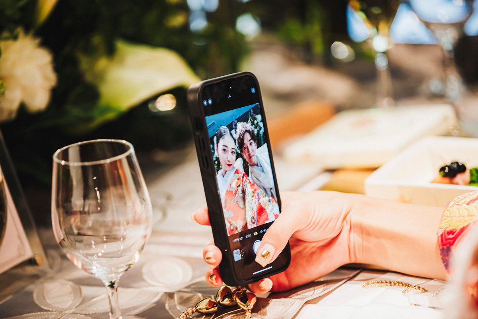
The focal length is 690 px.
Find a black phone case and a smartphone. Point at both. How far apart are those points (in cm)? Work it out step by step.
Black phone case: pixel (213, 185), depth ≈ 47.4 cm
Smartphone: pixel (236, 172), depth ≈ 48.8 cm
Difference in the image plane ≈ 1.8 cm
Depth difference = 48.8 − 47.4 = 1.4 cm
Distance = √(difference in the image plane² + depth difference²) = √(1.8² + 1.4²) = 2.3 cm
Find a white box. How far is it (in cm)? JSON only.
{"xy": [369, 136], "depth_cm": 75.5}
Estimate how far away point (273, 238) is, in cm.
49.0
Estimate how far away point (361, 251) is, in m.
0.541
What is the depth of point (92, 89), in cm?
70.3
